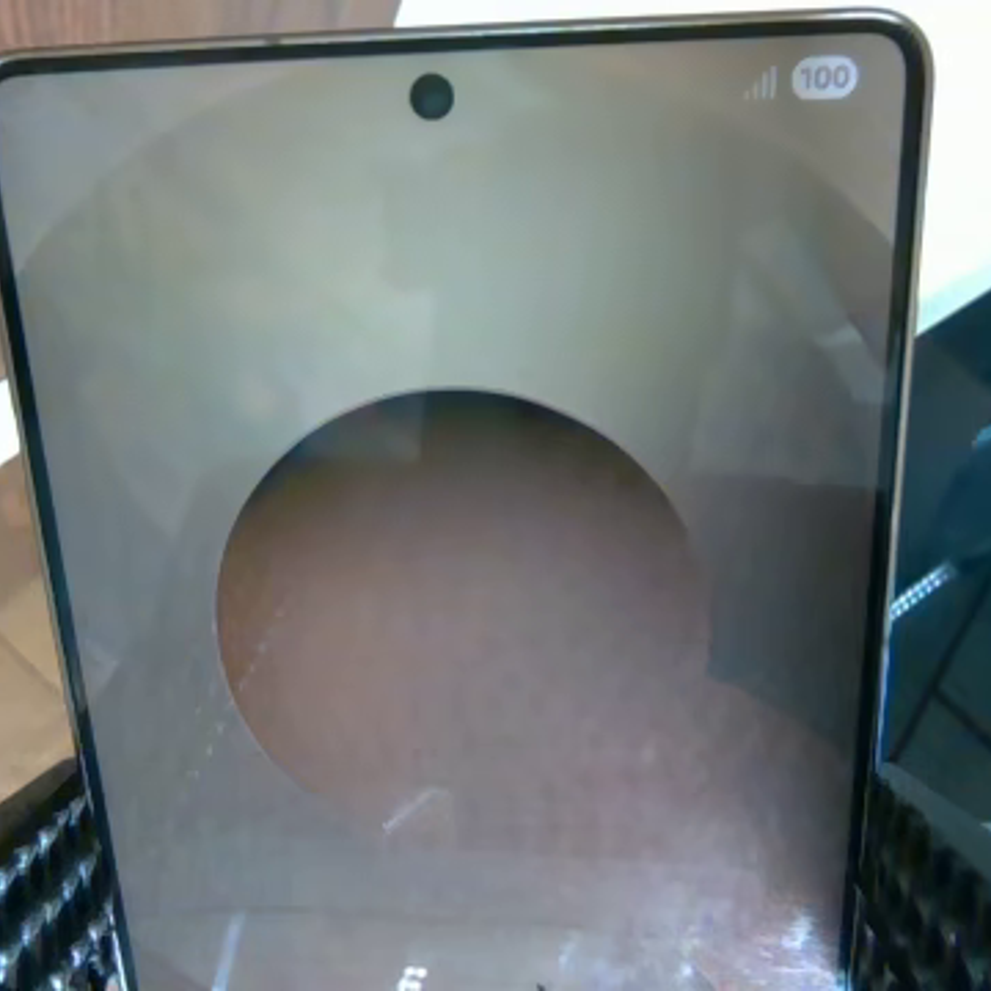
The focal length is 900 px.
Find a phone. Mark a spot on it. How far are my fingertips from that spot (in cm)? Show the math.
Where the fingertips would meet: pixel (490, 813), depth ≈ 9.5 cm
Phone: pixel (452, 290), depth ≈ 7.8 cm
Ahead = object depth - fingertip depth = 7.8 - 9.5 = -1.7 cm
Right of the fingertips ≈ -0.3 cm
Down from the fingertips ≈ -5.2 cm
Total distance = √(ahead² + right² + down²) = √((-1.7)² + (-0.3)² + (-5.2)²) = 5.5 cm
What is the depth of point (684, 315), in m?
0.078
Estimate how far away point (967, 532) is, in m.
2.413
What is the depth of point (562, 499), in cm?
8.3
